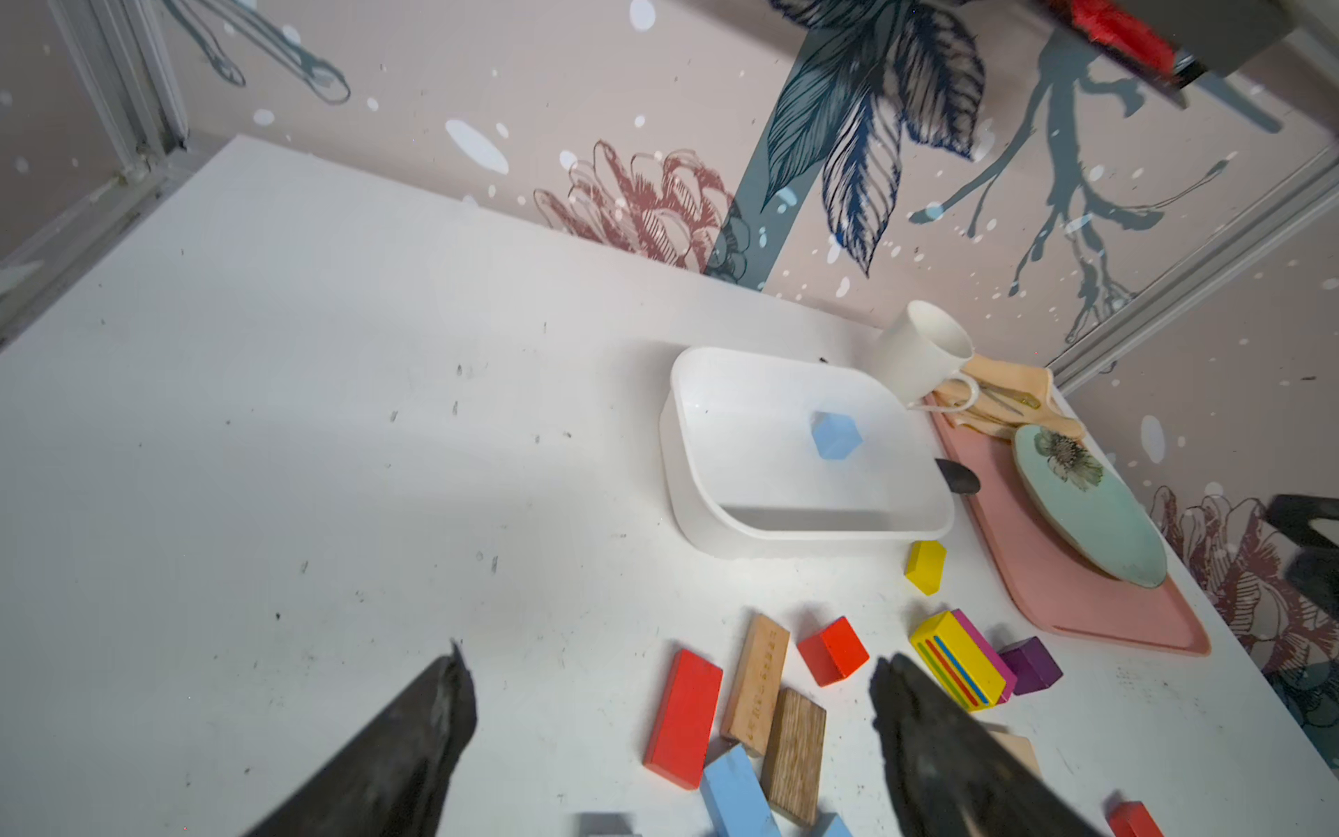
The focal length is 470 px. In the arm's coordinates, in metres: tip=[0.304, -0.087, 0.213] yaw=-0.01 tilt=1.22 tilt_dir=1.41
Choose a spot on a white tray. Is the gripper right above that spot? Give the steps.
White tray: pixel (760, 498)
Spot straight below the gripper: (517, 780)
Gap right in the image ≈ 0.166 m
Gap up in the image ≈ 0.188 m
Image right, in the arm's axes = (cos(yaw), sin(yaw)) = (cos(-0.01), sin(-0.01)) = (1.000, -0.010)
Image up, in the arm's axes = (-sin(yaw), cos(yaw)) = (0.010, 1.000)
Move = gap right · image right + gap up · image up = 0.166 · (1.000, -0.010) + 0.188 · (0.010, 1.000) = (0.168, 0.186) m
Goal = tip + move = (0.304, -0.087) + (0.168, 0.186) = (0.472, 0.099) m
Distance to move = √(0.168² + 0.186²) = 0.251 m
Lined up (within 0.02 m)? 0.251 ≥ 0.02, so no
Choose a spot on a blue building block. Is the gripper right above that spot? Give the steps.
Blue building block: pixel (839, 440)
Spot straight below the gripper: (517, 780)
Gap right in the image ≈ 0.248 m
Gap up in the image ≈ 0.251 m
Image right, in the arm's axes = (cos(yaw), sin(yaw)) = (cos(-0.01), sin(-0.01)) = (1.000, -0.010)
Image up, in the arm's axes = (-sin(yaw), cos(yaw)) = (0.010, 1.000)
Move = gap right · image right + gap up · image up = 0.248 · (1.000, -0.010) + 0.251 · (0.010, 1.000) = (0.251, 0.249) m
Goal = tip + move = (0.304, -0.087) + (0.251, 0.249) = (0.555, 0.162) m
Distance to move = √(0.251² + 0.249²) = 0.354 m
Lined up (within 0.02 m)? 0.354 ≥ 0.02, so no
